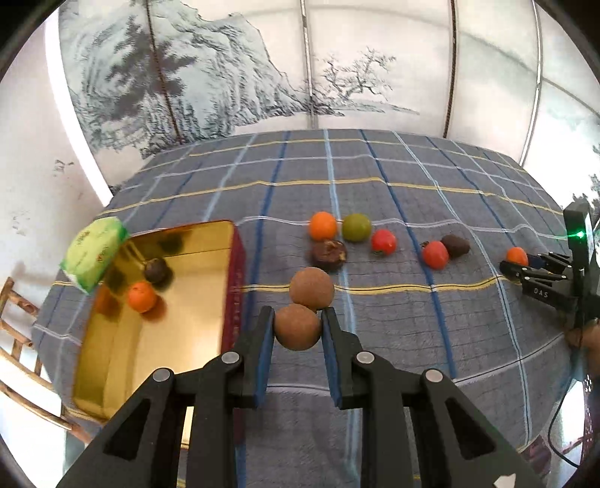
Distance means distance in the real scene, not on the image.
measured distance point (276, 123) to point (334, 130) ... 0.23 m
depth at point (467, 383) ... 0.15 m
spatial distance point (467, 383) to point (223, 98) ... 0.90 m
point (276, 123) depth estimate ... 0.70 m
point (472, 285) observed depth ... 0.22 m
